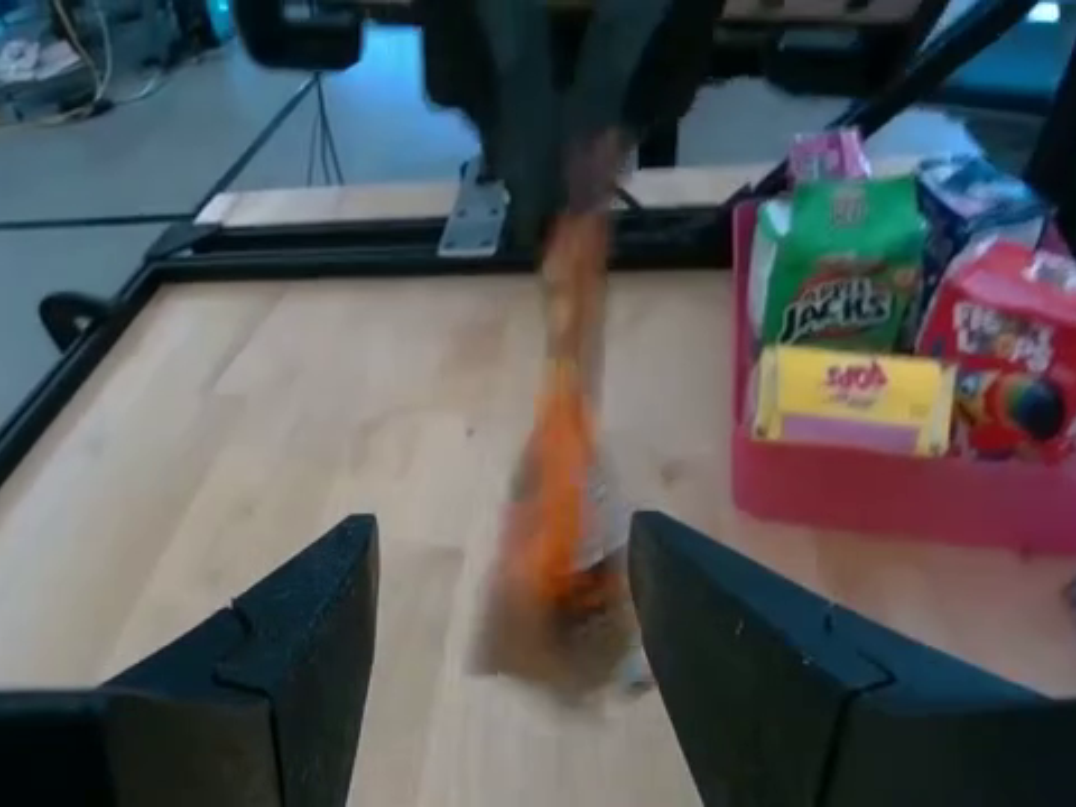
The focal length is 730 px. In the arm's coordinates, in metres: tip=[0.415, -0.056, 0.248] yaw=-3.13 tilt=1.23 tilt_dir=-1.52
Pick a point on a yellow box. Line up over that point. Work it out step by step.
Yellow box: pixel (837, 400)
Going straight down, the gripper lands: below the image
Gap right in the image: about 0.151 m
Gap up in the image: about 0.172 m
Image right, in the arm's axes = (cos(yaw), sin(yaw)) = (cos(-3.13), sin(-3.13)) = (-1.000, -0.012)
Image up, in the arm's axes = (-sin(yaw), cos(yaw)) = (0.012, -1.000)
Move = gap right * image right + gap up * image up = 0.151 * (-1.000, -0.012) + 0.172 * (0.012, -1.000) = (-0.149, -0.174) m
Target = tip + move = (0.415, -0.056) + (-0.149, -0.174) = (0.266, -0.230) m
Distance to move = sqrt((-0.149)^2 + (-0.174)^2) = 0.229 m
Lined up to begin with (within 0.02 m)? 0.229 >= 0.02, so no
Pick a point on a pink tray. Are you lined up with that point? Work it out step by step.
Pink tray: pixel (1036, 507)
Going straight down, the gripper lands: below the image
Gap right in the image: about 0.251 m
Gap up in the image: about 0.158 m
Image right, in the arm's axes = (cos(yaw), sin(yaw)) = (cos(-3.13), sin(-3.13)) = (-1.000, -0.012)
Image up, in the arm's axes = (-sin(yaw), cos(yaw)) = (0.012, -1.000)
Move = gap right * image right + gap up * image up = 0.251 * (-1.000, -0.012) + 0.158 * (0.012, -1.000) = (-0.249, -0.161) m
Target = tip + move = (0.415, -0.056) + (-0.249, -0.161) = (0.166, -0.217) m
Distance to move = sqrt((-0.249)^2 + (-0.161)^2) = 0.297 m
Lined up (within 0.02 m)? 0.297 >= 0.02, so no
